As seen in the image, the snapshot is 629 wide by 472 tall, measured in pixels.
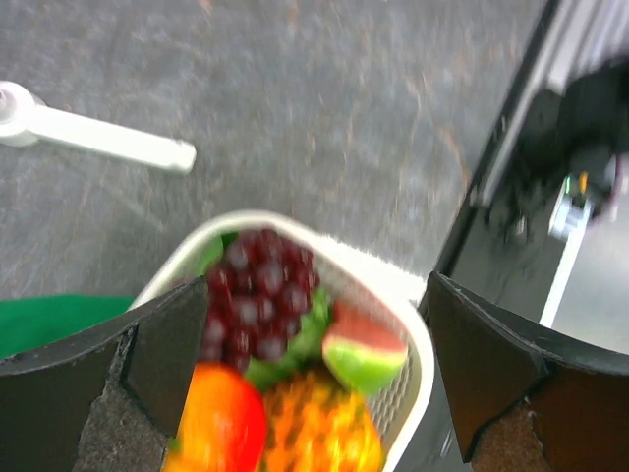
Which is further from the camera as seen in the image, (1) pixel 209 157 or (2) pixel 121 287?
(1) pixel 209 157

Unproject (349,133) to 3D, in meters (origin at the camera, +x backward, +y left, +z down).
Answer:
(-0.438, -0.033, -0.118)

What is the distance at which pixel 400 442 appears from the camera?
308 millimetres

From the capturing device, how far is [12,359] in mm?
75

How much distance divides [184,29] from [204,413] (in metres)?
0.414

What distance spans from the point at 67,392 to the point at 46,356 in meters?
0.013

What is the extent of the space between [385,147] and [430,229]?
106 millimetres

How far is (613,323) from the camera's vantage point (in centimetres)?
44.1

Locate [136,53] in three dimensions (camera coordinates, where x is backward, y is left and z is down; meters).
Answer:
(-0.423, 0.204, -0.204)

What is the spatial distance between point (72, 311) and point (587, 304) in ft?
1.793

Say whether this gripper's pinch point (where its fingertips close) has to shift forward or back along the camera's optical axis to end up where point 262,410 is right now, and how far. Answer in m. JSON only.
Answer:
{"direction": "forward", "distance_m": 0.083}

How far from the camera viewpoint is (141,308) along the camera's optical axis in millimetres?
110

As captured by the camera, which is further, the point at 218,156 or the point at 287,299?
the point at 218,156

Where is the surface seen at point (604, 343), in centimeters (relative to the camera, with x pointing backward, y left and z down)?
(-43.6, -32.6, 12.1)

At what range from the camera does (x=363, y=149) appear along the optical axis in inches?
17.19

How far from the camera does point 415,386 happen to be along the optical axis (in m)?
0.324

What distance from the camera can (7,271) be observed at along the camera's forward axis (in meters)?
0.375

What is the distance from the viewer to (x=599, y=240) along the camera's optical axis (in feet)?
1.491

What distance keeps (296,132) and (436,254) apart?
0.207m

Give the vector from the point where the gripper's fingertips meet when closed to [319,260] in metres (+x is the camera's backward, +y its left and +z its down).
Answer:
(-0.188, -0.001, 0.001)

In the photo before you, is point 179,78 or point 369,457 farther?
point 179,78

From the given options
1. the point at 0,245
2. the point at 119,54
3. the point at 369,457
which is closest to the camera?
the point at 369,457

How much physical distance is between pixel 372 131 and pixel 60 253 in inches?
13.95

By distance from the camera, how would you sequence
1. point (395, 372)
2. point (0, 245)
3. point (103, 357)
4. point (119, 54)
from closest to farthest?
point (103, 357), point (395, 372), point (0, 245), point (119, 54)

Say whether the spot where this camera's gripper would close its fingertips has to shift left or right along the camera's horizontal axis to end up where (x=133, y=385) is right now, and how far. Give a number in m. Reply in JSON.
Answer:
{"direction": "left", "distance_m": 0.043}

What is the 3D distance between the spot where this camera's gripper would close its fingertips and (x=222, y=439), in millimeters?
116

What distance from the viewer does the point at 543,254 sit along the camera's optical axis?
1.441 feet
